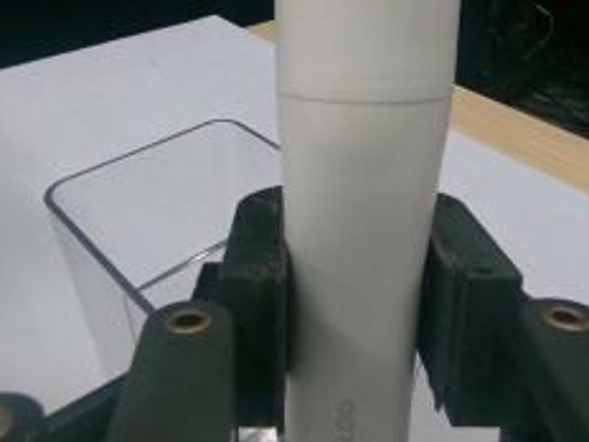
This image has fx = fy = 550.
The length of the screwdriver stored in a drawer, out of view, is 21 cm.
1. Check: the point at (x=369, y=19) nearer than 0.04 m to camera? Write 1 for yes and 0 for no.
0
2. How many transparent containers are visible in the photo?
There is one transparent container visible.
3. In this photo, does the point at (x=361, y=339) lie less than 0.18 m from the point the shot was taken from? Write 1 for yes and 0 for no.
1
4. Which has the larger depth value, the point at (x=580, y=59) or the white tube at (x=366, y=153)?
The point at (x=580, y=59).
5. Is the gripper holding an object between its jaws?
Yes, it is.
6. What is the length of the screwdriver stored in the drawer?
21 cm
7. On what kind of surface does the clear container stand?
It stands on a flat white surface.
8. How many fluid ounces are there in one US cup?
Eight fluid ounces
